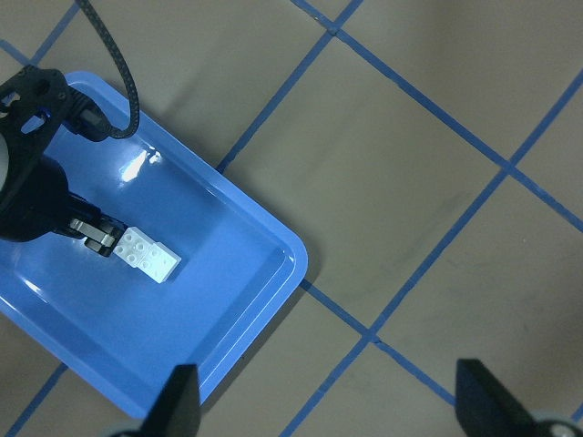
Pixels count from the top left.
Operator: Which one's nearer, point (75, 124) or point (333, 257)?
Robot: Point (75, 124).
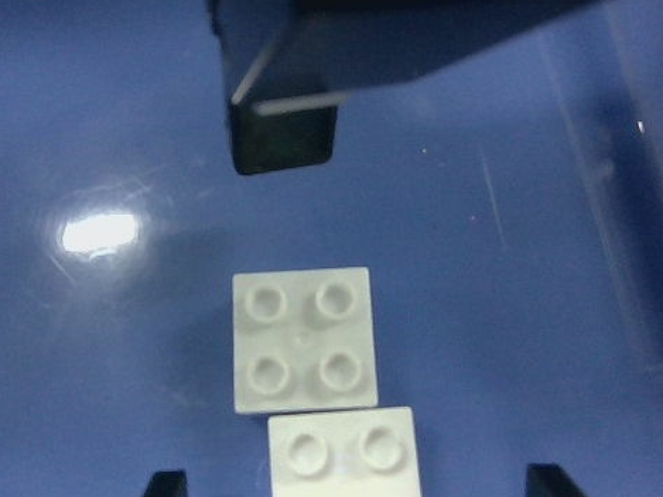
Operator: Which one's nearer, point (335, 68) or point (103, 359)?
Robot: Point (335, 68).
